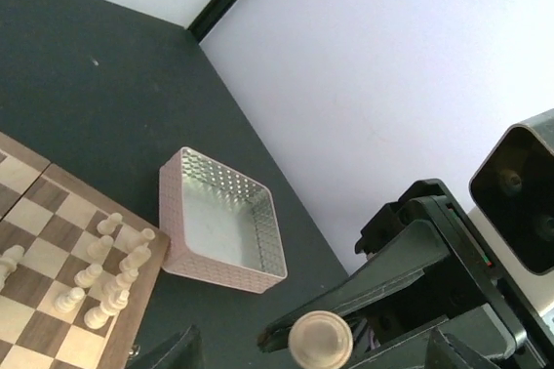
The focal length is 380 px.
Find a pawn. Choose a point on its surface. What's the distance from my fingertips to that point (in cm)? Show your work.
Where the fingertips would meet: pixel (316, 352), depth ≈ 9.6 cm
Pawn: pixel (107, 226), depth ≈ 38.1 cm
Forward = object depth − fingertip depth = 38.1 − 9.6 = 28.5 cm
Right of the fingertips ≈ -20.7 cm
Down from the fingertips ≈ -2.6 cm
Straight-line distance = √(forward² + right² + down²) = √(28.5² + (-20.7)² + (-2.6)²) = 35.3 cm
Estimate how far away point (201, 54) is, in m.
0.817
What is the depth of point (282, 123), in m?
0.848
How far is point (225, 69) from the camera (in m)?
0.877
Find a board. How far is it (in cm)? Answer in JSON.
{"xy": [55, 359], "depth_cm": 29.8}
